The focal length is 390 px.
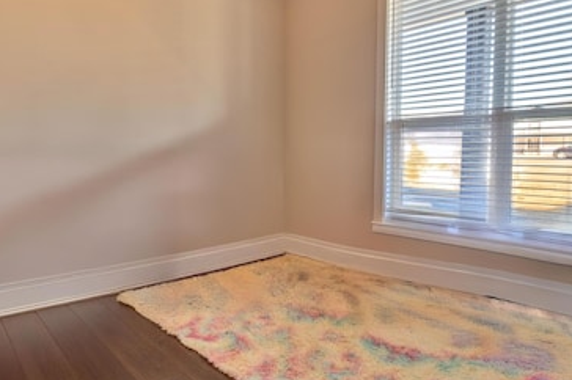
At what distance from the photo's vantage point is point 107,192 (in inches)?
95.0

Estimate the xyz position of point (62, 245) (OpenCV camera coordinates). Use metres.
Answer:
(-1.35, 0.33, 2.26)

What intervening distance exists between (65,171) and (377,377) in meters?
1.97

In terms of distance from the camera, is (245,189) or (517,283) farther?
(245,189)

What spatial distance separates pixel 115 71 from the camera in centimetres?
239

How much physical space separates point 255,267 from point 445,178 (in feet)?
4.83

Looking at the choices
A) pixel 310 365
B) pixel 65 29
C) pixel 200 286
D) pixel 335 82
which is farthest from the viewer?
pixel 335 82

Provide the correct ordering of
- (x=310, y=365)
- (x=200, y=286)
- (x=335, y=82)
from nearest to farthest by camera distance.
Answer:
(x=310, y=365) < (x=200, y=286) < (x=335, y=82)

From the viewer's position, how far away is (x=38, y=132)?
2.11 metres

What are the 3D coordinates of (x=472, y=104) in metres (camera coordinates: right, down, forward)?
(1.10, -0.53, 2.48)

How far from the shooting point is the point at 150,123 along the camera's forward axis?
2.57 m

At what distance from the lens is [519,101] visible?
2293mm

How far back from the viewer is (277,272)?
2.93 meters

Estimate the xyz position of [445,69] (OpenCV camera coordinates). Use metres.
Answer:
(0.99, -0.77, 2.57)

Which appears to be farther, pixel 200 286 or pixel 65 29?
pixel 200 286

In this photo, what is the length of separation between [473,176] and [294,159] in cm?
141

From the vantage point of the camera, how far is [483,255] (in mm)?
2488

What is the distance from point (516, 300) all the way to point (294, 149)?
1862mm

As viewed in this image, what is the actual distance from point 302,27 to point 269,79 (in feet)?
1.65

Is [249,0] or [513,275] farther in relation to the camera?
[249,0]

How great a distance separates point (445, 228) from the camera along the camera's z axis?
2622mm

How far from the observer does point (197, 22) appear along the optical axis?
2.77 metres

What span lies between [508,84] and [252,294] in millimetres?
1928
